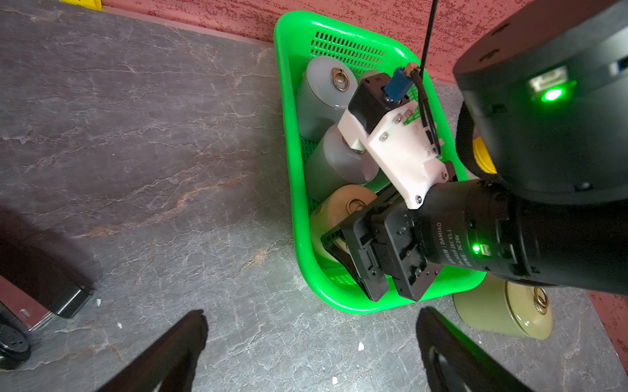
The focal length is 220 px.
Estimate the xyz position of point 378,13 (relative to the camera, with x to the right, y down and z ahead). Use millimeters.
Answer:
(131, -330, 427)

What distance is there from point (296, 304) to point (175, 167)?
0.221 metres

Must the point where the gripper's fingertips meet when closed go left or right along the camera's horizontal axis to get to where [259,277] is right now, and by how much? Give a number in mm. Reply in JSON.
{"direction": "left", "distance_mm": 63}

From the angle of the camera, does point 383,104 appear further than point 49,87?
No

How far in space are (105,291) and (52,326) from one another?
0.041 meters

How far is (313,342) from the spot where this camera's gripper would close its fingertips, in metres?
0.206

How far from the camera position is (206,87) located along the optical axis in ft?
1.087

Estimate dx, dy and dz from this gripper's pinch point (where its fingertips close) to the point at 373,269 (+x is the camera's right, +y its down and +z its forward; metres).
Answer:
(0.046, 0.002, 0.069)

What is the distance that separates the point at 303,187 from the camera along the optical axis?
219 mm

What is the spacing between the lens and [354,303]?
19.6 centimetres

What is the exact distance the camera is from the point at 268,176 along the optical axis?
0.317 metres

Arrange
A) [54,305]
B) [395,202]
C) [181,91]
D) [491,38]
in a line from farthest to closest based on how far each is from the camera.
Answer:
[181,91]
[54,305]
[395,202]
[491,38]

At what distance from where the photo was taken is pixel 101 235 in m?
0.229

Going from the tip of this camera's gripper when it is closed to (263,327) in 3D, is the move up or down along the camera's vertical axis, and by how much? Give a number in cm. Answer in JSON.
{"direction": "down", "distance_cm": 9.2}

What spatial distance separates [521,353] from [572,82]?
508 mm

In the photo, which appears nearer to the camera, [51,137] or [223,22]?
[51,137]

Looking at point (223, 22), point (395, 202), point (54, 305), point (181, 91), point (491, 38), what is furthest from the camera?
point (223, 22)

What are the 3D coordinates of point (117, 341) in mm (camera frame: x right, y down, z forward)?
(-182, 130, 207)

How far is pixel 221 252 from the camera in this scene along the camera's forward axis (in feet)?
0.865

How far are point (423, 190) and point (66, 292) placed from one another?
0.989ft

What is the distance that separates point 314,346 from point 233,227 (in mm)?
168

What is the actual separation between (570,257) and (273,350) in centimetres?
25.9

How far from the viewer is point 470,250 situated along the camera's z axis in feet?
0.413

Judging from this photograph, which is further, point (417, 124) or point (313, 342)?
point (313, 342)

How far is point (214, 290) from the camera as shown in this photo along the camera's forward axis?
0.248 meters

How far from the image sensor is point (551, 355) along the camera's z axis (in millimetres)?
395

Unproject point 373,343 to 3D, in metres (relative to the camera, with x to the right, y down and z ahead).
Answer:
(0.082, 0.184, 0.291)
